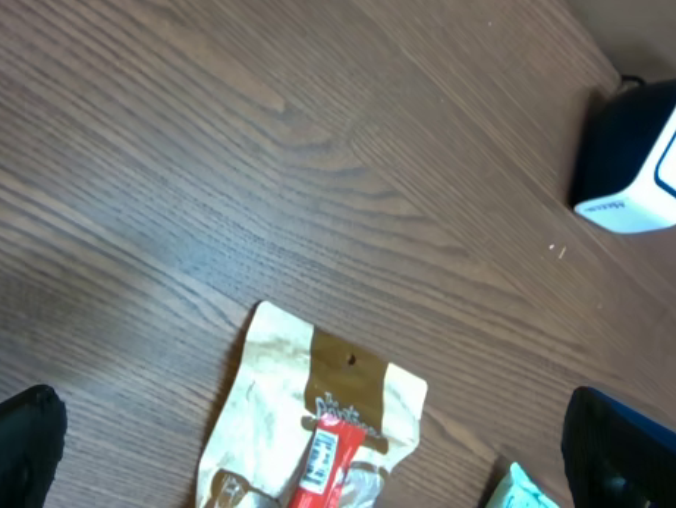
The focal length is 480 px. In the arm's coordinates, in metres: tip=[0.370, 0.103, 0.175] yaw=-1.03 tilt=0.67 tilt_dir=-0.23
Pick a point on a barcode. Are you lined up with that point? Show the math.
Barcode: at (314, 479)
Spot straight below the gripper: (140, 304)
Error right in the image ~ 0.089 m
Error up in the image ~ -0.099 m
Image right, in the arm's axes = (cos(yaw), sin(yaw)) = (cos(-1.03), sin(-1.03)) = (0.515, -0.857)
Image up, in the arm's axes = (-sin(yaw), cos(yaw)) = (0.857, 0.515)
Move = error right * image right + error up * image up = 0.089 * (0.515, -0.857) + (-0.099) * (0.857, 0.515) = (-0.039, -0.127) m
Target = tip + move = (0.370, 0.103) + (-0.039, -0.127) = (0.331, -0.024) m
Length of the move = sqrt((-0.039)**2 + (-0.127)**2) = 0.133 m
Lined up (within 0.02 m)? 0.133 >= 0.02, so no
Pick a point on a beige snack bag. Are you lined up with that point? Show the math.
Beige snack bag: at (308, 376)
Spot straight below the gripper: (140, 304)
Error right in the image ~ 0.093 m
Error up in the image ~ -0.044 m
Image right, in the arm's axes = (cos(yaw), sin(yaw)) = (cos(-1.03), sin(-1.03)) = (0.515, -0.857)
Image up, in the arm's axes = (-sin(yaw), cos(yaw)) = (0.857, 0.515)
Move = error right * image right + error up * image up = 0.093 * (0.515, -0.857) + (-0.044) * (0.857, 0.515) = (0.010, -0.102) m
Target = tip + move = (0.370, 0.103) + (0.010, -0.102) = (0.380, 0.001) m
Length of the move = sqrt(0.010**2 + (-0.102)**2) = 0.102 m
Lined up (within 0.02 m)? 0.102 >= 0.02, so no
